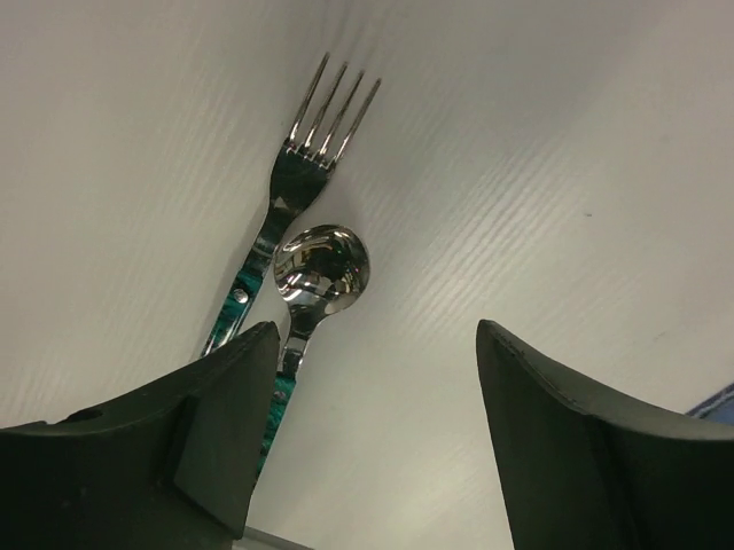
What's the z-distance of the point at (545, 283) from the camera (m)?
about 0.215 m
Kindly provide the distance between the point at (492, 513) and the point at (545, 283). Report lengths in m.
about 0.185 m
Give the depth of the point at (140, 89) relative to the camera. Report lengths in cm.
about 17.3 cm
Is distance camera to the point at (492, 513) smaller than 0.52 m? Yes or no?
yes
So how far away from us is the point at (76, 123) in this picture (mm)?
about 179 mm
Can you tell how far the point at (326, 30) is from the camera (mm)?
about 162 mm
